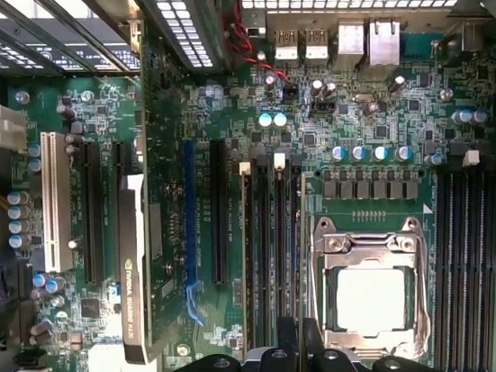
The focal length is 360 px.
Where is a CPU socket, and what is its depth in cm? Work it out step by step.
Location: (367, 293)
Endpoints: (369, 232), (369, 359)
Span in pixels = 359 - 232 = 127 px
Real span ≈ 8.2 cm
Distance = focal length · real span / span in pixels = 360 · 8.2 / 127 = 23.2 cm
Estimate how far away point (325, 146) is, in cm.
22.6
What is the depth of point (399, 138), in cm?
22.5
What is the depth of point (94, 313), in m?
0.232
